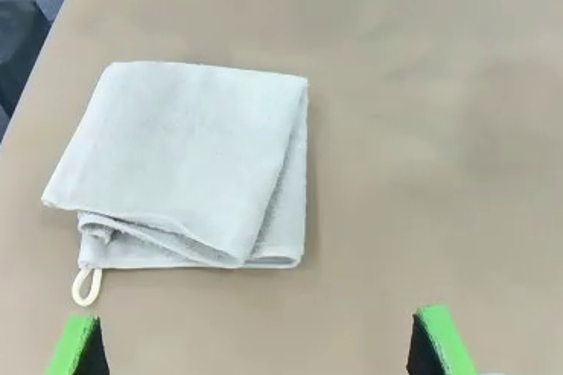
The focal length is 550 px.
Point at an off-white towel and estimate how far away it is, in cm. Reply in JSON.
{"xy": [183, 166], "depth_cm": 42.4}
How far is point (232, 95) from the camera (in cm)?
45.6
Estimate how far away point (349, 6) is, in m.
0.551
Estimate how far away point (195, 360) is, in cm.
36.2
